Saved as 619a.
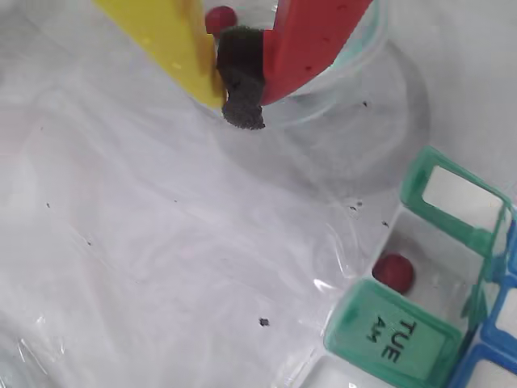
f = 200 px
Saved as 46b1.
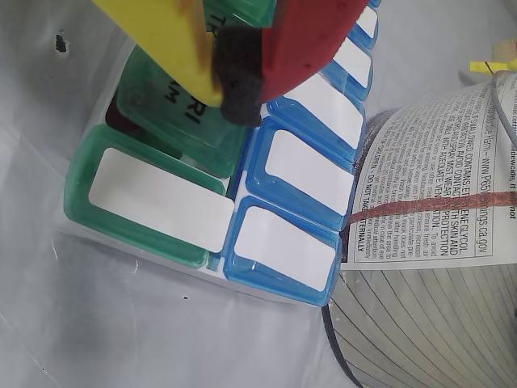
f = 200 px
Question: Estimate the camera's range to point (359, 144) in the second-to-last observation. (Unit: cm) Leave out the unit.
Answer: 16

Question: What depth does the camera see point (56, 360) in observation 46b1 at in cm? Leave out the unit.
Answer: 13

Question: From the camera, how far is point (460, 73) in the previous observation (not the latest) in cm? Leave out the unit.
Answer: 14

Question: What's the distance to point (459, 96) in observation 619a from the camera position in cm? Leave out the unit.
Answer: 14

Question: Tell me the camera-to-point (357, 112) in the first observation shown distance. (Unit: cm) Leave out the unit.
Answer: 16

